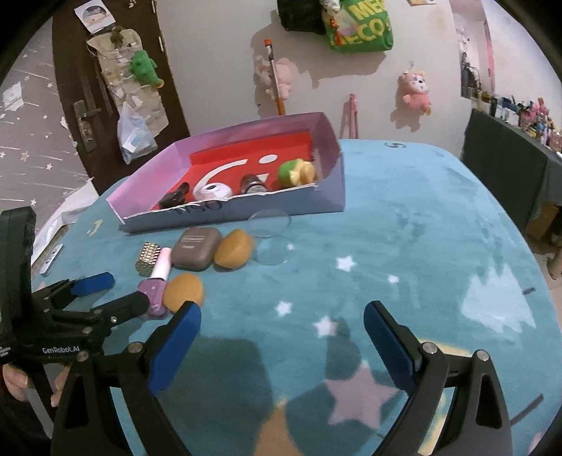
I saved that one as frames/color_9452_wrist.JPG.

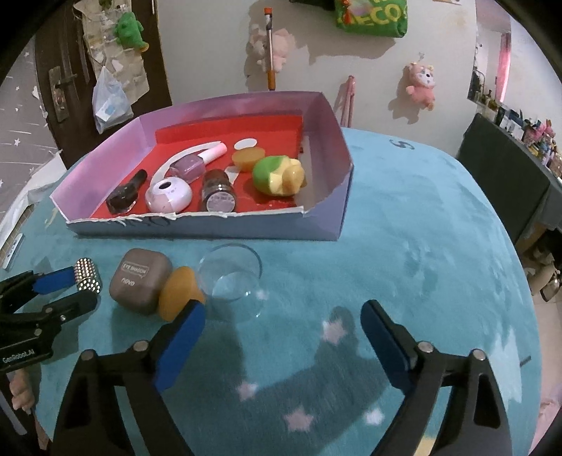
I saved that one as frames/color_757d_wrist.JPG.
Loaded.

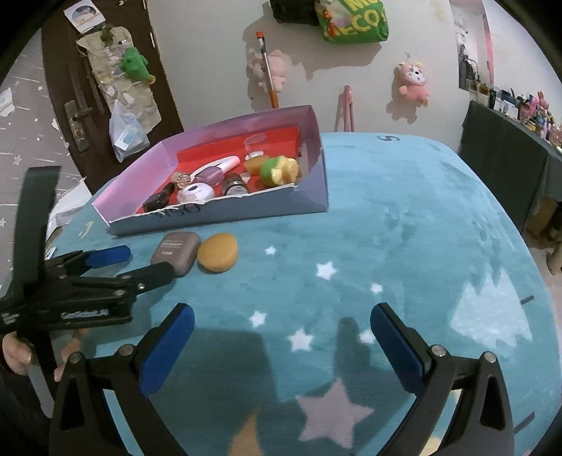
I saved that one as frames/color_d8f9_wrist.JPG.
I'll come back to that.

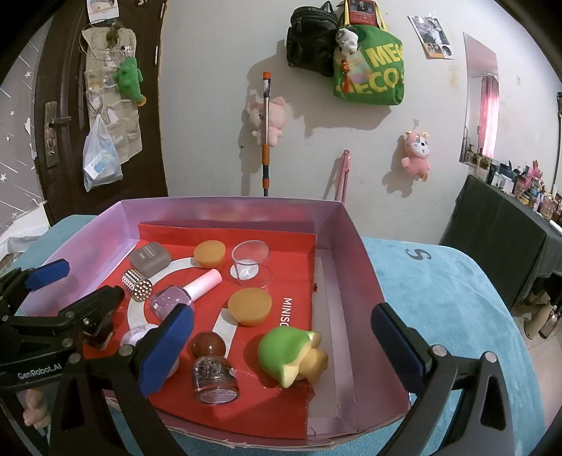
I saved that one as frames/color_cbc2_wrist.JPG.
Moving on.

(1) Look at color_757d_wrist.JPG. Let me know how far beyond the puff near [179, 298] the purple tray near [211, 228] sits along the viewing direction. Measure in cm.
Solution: 3.8 cm.
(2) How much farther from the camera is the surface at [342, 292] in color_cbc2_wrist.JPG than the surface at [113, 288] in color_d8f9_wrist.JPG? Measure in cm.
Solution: 9.4 cm.
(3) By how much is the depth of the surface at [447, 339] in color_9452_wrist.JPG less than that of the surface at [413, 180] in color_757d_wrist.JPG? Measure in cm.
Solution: 11.6 cm.
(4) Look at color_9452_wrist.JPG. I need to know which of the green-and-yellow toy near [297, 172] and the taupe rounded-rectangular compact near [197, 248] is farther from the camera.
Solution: The green-and-yellow toy.
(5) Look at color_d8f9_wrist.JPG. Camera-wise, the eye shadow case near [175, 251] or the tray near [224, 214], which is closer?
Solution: The eye shadow case.
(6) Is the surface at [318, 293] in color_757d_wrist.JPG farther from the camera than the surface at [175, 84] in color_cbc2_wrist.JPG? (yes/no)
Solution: No.
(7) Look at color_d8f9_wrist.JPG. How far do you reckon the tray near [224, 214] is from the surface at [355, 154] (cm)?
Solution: 21.3 cm.
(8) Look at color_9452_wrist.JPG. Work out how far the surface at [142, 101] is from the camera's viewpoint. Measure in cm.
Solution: 76.0 cm.
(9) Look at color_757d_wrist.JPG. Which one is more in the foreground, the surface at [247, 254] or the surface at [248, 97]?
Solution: The surface at [247, 254].
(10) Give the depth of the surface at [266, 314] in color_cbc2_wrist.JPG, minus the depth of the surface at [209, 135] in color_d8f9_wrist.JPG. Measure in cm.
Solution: -19.2 cm.
